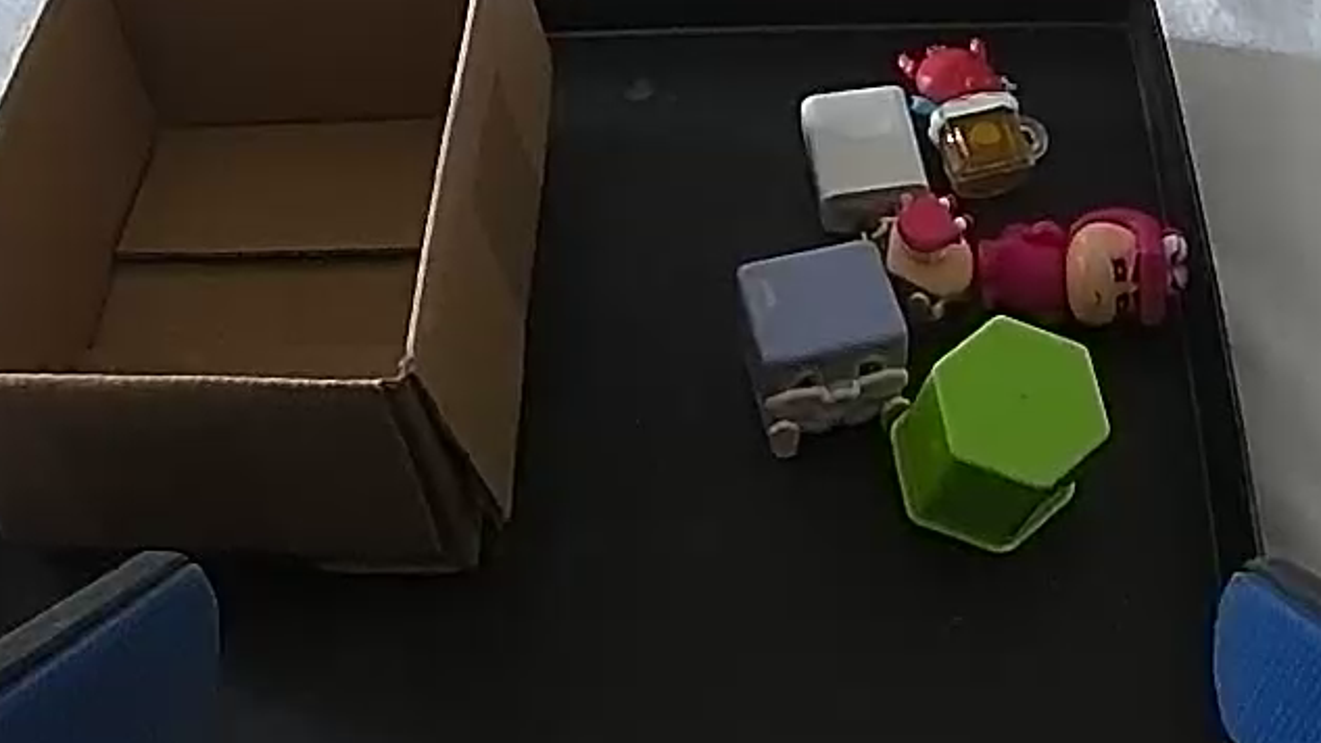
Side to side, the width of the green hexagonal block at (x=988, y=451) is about 2 inches.
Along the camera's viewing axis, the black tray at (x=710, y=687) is 16 inches out.
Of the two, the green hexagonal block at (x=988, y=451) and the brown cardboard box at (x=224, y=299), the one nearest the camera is the green hexagonal block.
